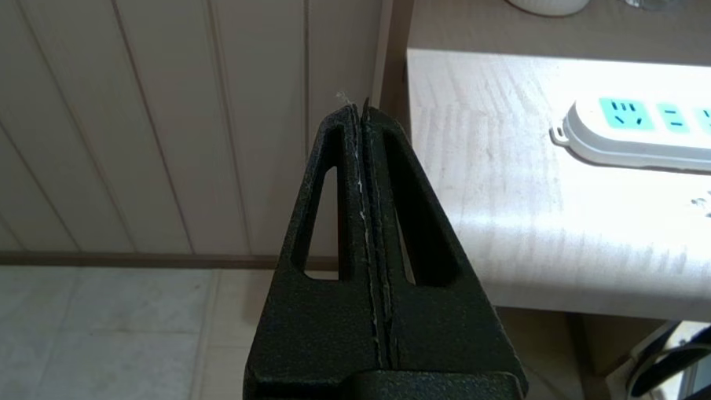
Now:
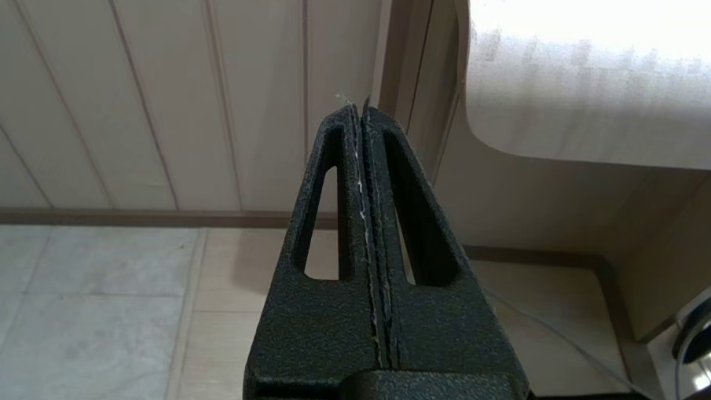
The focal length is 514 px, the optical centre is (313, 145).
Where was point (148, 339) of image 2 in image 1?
[169, 373]
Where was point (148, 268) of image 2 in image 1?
[167, 307]
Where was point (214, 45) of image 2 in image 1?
[228, 130]
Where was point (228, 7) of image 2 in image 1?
[241, 102]
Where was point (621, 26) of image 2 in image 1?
[511, 233]
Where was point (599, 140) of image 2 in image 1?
[502, 299]
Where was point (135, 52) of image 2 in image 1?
[161, 134]
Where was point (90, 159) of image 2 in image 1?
[118, 215]
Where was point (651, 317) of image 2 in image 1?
[608, 354]
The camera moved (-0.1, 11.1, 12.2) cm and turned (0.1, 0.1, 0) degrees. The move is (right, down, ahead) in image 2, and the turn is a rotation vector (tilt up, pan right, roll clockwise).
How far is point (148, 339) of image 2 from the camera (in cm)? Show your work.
In image 1: (169, 373)
Lens distortion: small
With the camera's turn undone = (169, 373) rotated by (-0.1, -0.1, 0) degrees = (168, 374)
Disparity in y = 374 - 339 = 35 px
Pixels from centre = 374 - 145 = 229 px
Depth = (focal length * move down - pixels from centre * move ahead) / disparity = (514 * 11.1 - 229 * 12.2) / 35 = (5705.4 - 2793.8) / 35 = 2911.6 / 35 = 83.2 cm
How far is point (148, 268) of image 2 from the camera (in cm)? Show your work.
In image 1: (167, 307)
Lens distortion: small
With the camera's turn undone = (167, 307) rotated by (-0.1, -0.1, 0) degrees = (166, 308)
Disparity in y = 308 - 268 = 40 px
Pixels from centre = 308 - 145 = 163 px
Depth = (focal length * move down - pixels from centre * move ahead) / disparity = (514 * 11.1 - 163 * 12.2) / 40 = (5705.4 - 1988.6) / 40 = 3716.8 / 40 = 92.9 cm
